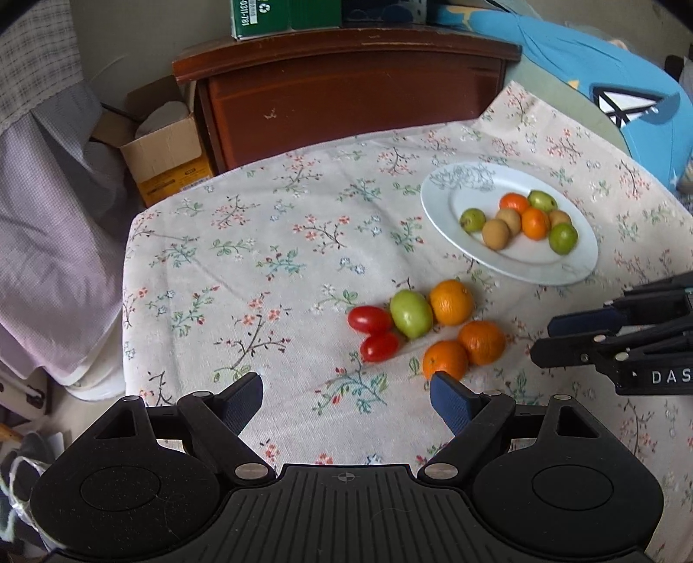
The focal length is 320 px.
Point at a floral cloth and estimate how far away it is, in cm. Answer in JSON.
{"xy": [246, 270], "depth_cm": 27.1}
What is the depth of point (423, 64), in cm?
34.0
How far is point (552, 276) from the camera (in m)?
0.243
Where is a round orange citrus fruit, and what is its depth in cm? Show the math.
Location: (451, 299)
Edge pixels: (444, 280), (460, 324)
Apparent size = sqrt((460 - 444)**2 + (324 - 280)**2) = 47 px
Actual size ~ 3.3 cm
Distance = focal length * actual size / apparent size = 320 * 3.3 / 47 = 22.5 cm
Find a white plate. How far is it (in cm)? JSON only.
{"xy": [460, 186], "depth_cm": 33.7}
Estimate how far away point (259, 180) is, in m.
0.355
